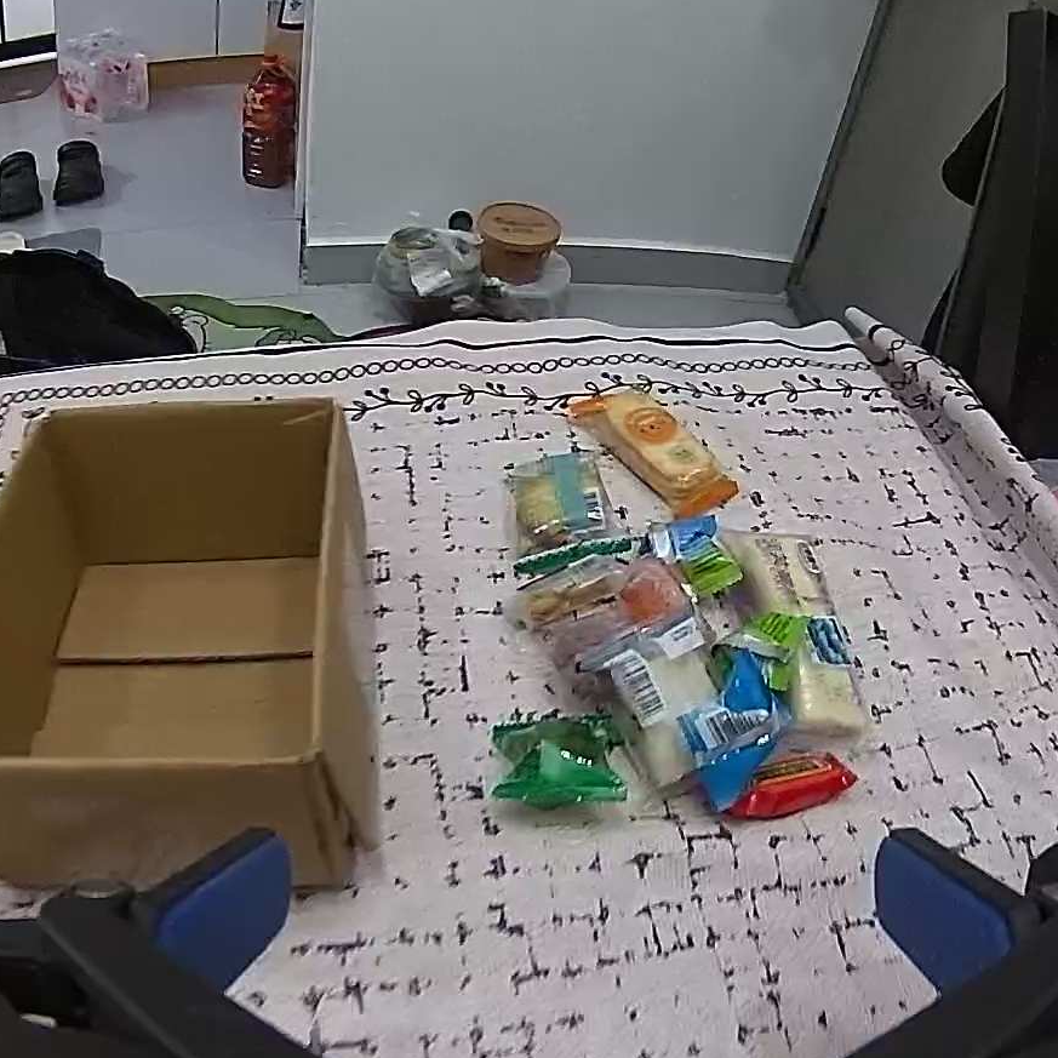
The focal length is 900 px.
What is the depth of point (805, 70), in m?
1.26
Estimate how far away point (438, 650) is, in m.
0.41
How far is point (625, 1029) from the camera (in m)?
0.31
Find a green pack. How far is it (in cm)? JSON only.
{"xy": [559, 765], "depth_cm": 34.9}
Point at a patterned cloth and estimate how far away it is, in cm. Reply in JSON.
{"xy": [595, 965], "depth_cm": 32.4}
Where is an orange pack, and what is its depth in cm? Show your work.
Pixel: (656, 450)
Opposite edges: (597, 395), (719, 508)
Size in pixels = √((719 - 597)² + (508 - 395)²) = 166 px
Real size ≈ 9.8 cm
Depth = focal length · real size / size in pixels = 900 · 9.8 / 166 = 53.1 cm
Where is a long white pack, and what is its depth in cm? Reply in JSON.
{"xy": [827, 697], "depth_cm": 39.7}
